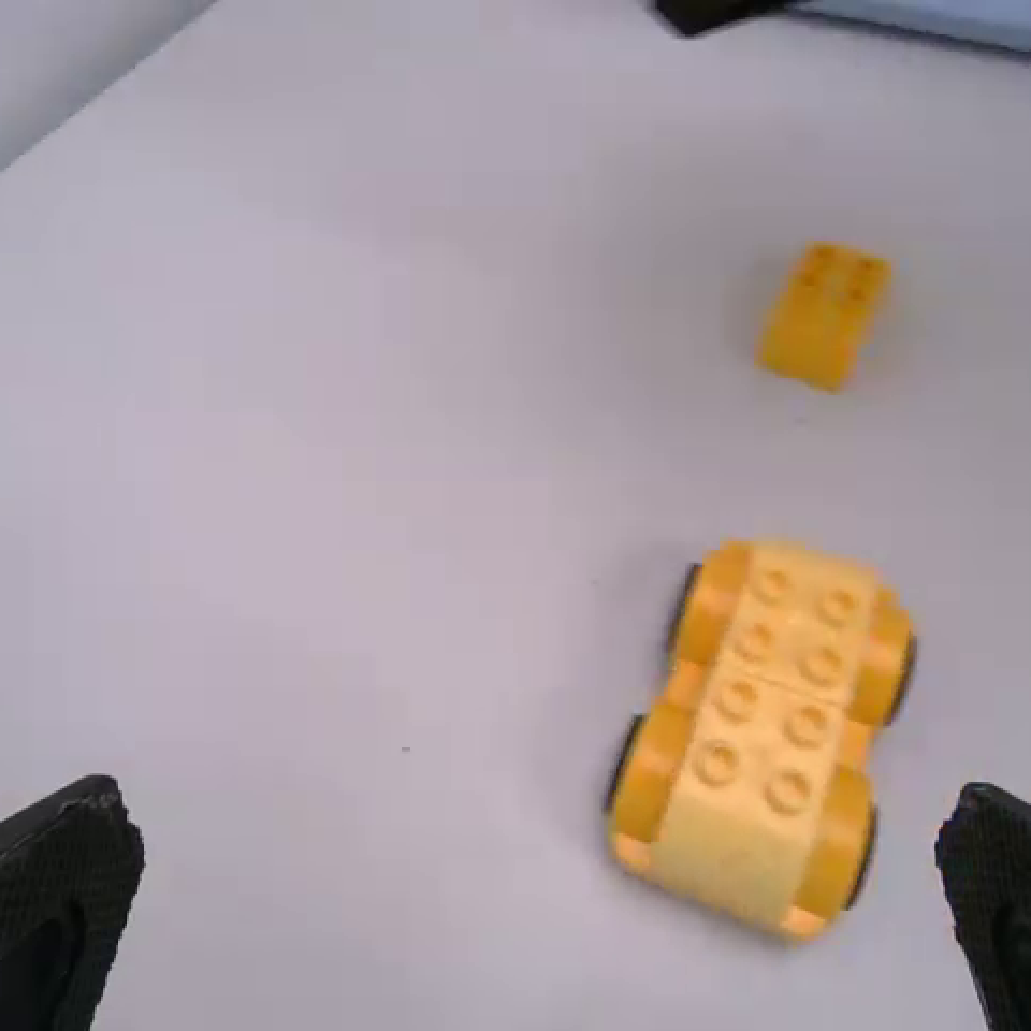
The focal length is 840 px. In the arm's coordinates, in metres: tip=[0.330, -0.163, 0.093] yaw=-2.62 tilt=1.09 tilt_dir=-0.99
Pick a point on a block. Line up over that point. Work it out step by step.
Block: at (825, 310)
Going straight down, the gripper lands at: (603, 986)
Offset right in the picture ≈ 0.089 m
Offset up in the picture ≈ 0.198 m
Picture right, in the arm's axes = (cos(yaw), sin(yaw)) = (cos(-2.62), sin(-2.62)) = (-0.867, -0.498)
Picture up, in the arm's axes = (-sin(yaw), cos(yaw)) = (0.498, -0.867)
Move = offset right × picture right + offset up × picture up = 0.089 × (-0.867, -0.498) + 0.198 × (0.498, -0.867) = (0.021, -0.216) m
Target = tip + move = (0.330, -0.163) + (0.021, -0.216) = (0.351, -0.379) m
Distance to move = √(0.021² + (-0.216)²) = 0.217 m
Already lined up (within 0.02 m)? 0.217 ≥ 0.02, so no
